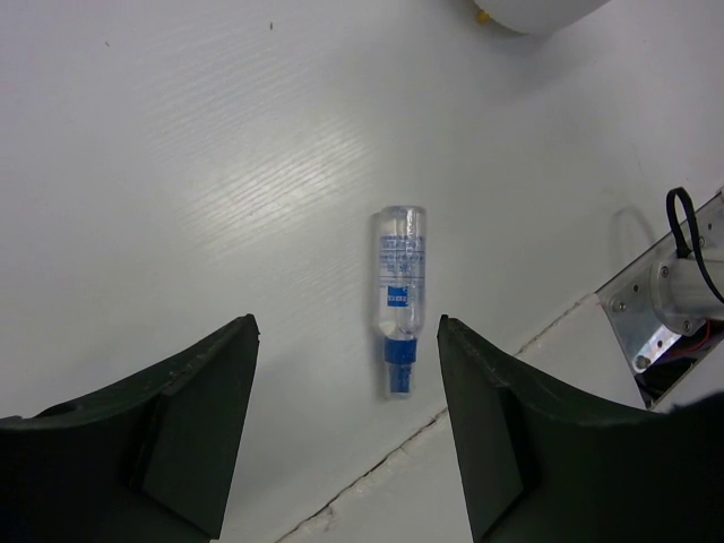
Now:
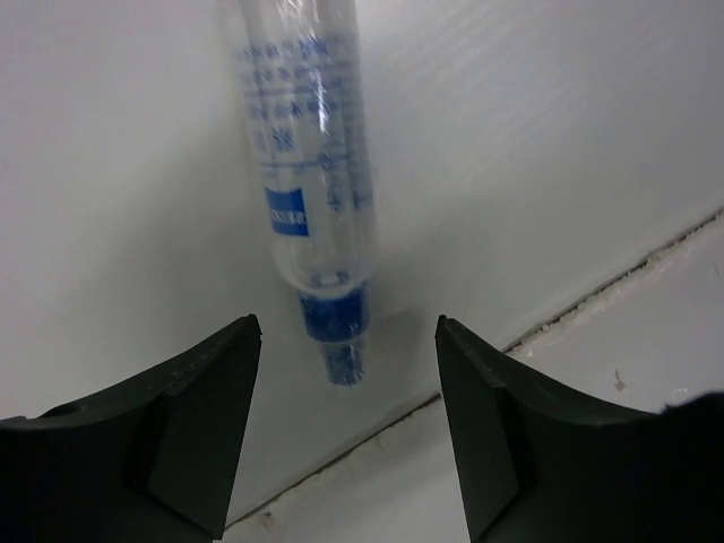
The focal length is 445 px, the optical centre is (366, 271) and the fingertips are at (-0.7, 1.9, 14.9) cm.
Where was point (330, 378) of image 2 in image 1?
[392, 388]
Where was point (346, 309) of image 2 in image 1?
[407, 347]
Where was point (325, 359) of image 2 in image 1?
[390, 375]
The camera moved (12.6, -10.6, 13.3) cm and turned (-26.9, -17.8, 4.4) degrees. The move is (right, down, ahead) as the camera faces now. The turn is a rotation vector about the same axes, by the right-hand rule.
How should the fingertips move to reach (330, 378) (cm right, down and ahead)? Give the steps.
In image 1: (392, 388)
Lens distortion: small
Without the rotation = (392, 388) rotated by (26.9, 17.8, -4.4) degrees = (541, 166)
Shift in y = 166 - 378 = -212 px
Pixels from centre = 166 - 271 = -105 px
Depth = (focal length × move down - pixels from centre × move ahead) / shift = (445 × (-10.6) - (-105) × 13.3) / (-212) = (-4717 - (-1396.5)) / (-212) = -3320.5 / (-212) = 15.7 cm
Right of the camera = (x - centre x) × depth / focal length = (330 - 366) × 15.7 / 445 = -1.3 cm
Down from the camera = (y - centre y) × depth / focal length = (378 - 271) × 15.7 / 445 = 3.8 cm
Offset = (right, down, depth) - fingertips = (-1.3, 3.8, 15.7) - (-0.7, 1.9, 14.9) = (-0.6, 1.9, 0.8) cm
Between the fingers? no
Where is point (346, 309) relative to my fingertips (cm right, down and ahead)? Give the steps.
In image 1: (407, 347)
Lens distortion: small
Without the rotation = (407, 347) rotated by (26.9, 17.8, -4.4) degrees = (560, 119)
Shift in x = 560 - 346 = 214 px
Pixels from centre = 560 - 366 = 194 px
Depth = (focal length × move right - pixels from centre × move ahead) / shift = (445 × 12.6 - 194 × 13.3) / 214 = (5607 - 2580.2) / 214 = 3026.8 / 214 = 14.1 cm
Right of the camera = (x - centre x) × depth / focal length = (346 - 366) × 14.1 / 445 = -0.6 cm
Down from the camera = (y - centre y) × depth / focal length = (309 - 271) × 14.1 / 445 = 1.2 cm
Offset = (right, down, depth) - fingertips = (-0.6, 1.2, 14.1) - (-0.7, 1.9, 14.9) = (0.1, -0.7, -0.8) cm
Between the fingers? yes
